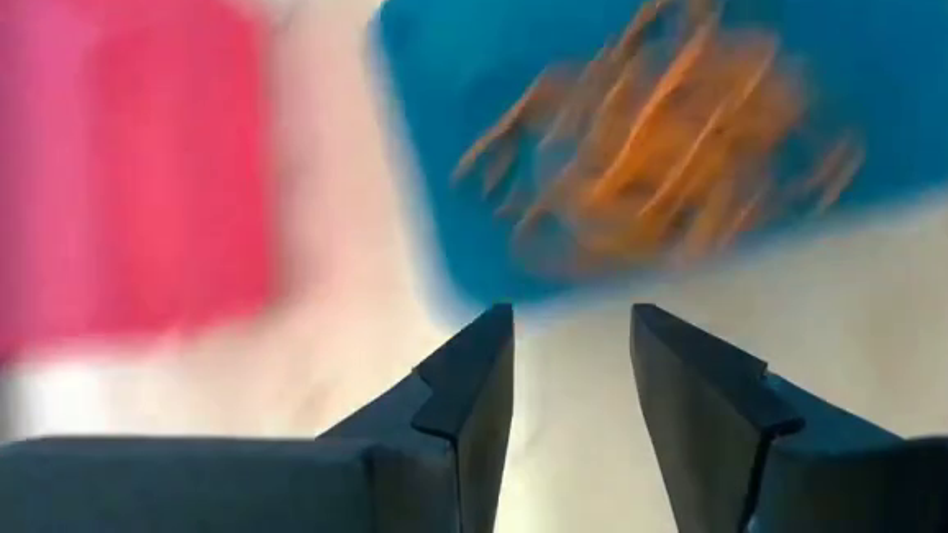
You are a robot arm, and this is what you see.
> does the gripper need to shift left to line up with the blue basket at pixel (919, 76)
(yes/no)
No.
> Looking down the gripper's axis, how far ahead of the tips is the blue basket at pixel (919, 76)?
Roughly 9.9 centimetres.
